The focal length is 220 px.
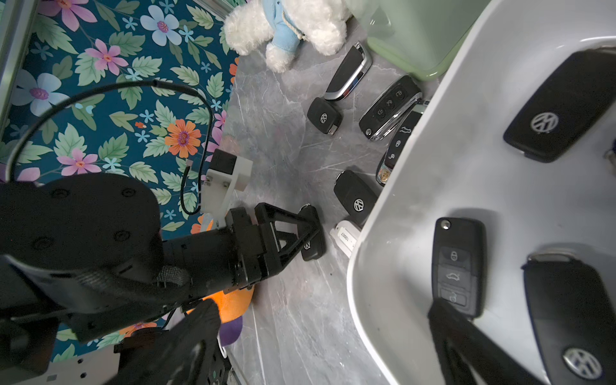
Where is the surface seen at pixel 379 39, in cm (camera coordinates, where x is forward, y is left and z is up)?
(23.7, -6.9, 15.1)

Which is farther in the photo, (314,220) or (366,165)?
(314,220)

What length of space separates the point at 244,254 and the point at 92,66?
62.3cm

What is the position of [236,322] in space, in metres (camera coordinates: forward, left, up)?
(0.326, 0.120, -0.190)

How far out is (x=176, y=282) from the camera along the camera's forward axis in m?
0.151

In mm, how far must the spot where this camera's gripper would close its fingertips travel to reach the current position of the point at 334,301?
166

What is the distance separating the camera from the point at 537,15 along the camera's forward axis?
0.127 metres

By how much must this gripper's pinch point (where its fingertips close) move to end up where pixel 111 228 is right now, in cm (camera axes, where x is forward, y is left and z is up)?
(1.1, 10.2, 3.2)

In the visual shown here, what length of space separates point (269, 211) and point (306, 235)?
0.178 ft

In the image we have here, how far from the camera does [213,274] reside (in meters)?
0.176

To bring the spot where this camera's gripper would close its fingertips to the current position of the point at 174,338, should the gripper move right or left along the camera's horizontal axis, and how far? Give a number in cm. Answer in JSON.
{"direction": "left", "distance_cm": 4.6}

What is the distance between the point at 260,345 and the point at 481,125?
37.2 cm

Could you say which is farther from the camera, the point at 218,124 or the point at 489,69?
the point at 218,124

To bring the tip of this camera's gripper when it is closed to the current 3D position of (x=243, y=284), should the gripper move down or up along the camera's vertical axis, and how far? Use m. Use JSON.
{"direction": "down", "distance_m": 0.028}

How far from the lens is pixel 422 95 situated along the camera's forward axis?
7.91 inches

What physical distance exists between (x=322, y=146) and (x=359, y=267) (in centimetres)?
18.2

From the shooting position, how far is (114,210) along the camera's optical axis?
11.0cm

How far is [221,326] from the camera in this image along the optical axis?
308 millimetres

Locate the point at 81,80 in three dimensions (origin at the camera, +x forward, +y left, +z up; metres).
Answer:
(0.482, 0.525, 0.224)

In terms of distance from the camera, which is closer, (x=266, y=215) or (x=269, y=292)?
(x=266, y=215)

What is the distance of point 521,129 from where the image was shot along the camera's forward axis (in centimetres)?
14.0

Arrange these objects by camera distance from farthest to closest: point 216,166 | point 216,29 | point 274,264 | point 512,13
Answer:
point 216,29 > point 216,166 > point 274,264 > point 512,13

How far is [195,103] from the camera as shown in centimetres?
62.7

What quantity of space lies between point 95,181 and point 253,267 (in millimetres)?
117

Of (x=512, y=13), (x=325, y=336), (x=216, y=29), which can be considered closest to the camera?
(x=512, y=13)

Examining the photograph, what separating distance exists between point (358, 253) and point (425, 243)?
68 millimetres

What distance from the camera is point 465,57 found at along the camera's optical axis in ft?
0.423
